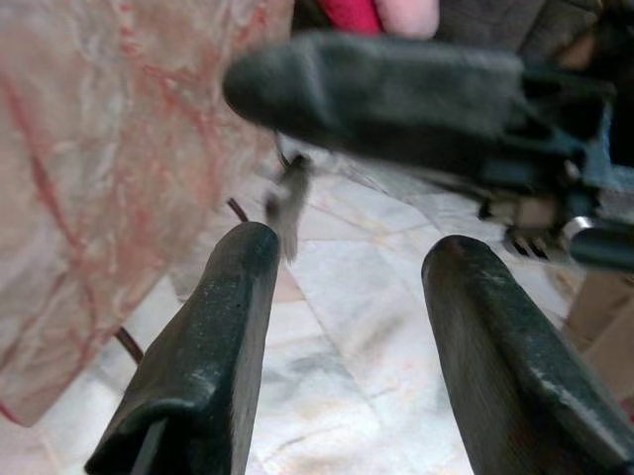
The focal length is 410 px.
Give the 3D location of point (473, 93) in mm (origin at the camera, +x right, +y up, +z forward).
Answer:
(37, 34, 92)

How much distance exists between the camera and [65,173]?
41.7 centimetres

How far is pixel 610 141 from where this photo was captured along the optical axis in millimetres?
88

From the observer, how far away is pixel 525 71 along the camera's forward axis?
9.0cm

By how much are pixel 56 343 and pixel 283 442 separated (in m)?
0.475

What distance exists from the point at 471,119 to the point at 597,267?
4.5 cm

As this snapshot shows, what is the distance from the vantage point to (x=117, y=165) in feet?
1.614

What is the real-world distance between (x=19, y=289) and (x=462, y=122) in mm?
473

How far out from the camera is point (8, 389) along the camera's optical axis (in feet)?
1.453

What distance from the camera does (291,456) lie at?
768 mm

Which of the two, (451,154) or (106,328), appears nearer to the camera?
(451,154)

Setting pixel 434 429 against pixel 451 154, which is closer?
pixel 451 154

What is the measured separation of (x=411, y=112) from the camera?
0.095 metres

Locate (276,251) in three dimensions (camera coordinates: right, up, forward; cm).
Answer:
(-1.0, -0.4, 10.5)

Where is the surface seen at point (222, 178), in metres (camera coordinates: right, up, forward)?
(-0.197, 0.125, 0.838)

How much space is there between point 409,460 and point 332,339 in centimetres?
30.8

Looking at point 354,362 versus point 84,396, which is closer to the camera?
point 84,396

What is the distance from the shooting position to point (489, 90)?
9.1 centimetres

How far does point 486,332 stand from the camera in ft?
0.220

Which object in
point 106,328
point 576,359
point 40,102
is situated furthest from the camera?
point 106,328

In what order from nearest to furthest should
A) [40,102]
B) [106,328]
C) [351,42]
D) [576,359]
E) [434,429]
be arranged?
1. [576,359]
2. [351,42]
3. [40,102]
4. [106,328]
5. [434,429]

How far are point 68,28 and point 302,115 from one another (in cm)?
38.3

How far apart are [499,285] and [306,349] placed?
35.55 inches
